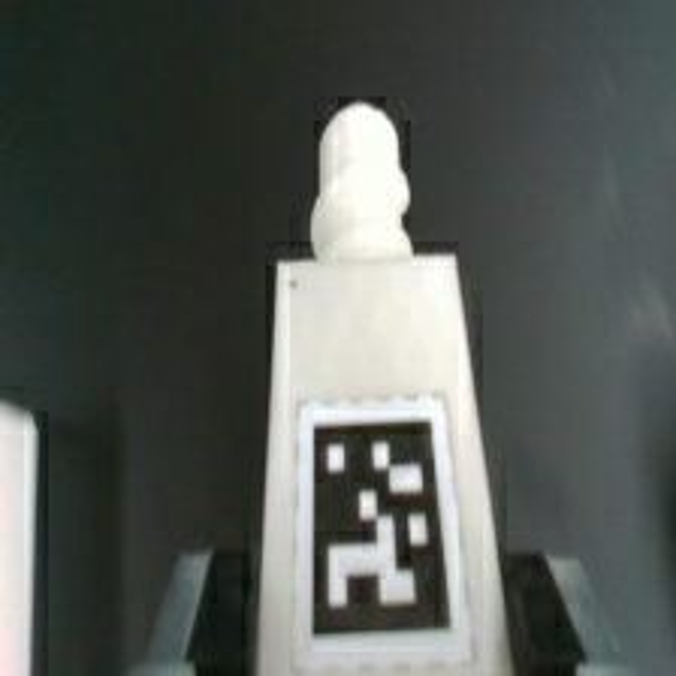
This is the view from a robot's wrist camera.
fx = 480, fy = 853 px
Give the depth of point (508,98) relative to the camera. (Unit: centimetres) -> 19.4 cm
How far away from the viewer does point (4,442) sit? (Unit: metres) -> 0.167 m
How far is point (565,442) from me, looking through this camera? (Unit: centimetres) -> 17.1 cm
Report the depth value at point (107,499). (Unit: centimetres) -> 17.9 cm
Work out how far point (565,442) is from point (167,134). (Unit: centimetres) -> 17.1 cm
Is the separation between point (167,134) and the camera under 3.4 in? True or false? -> false
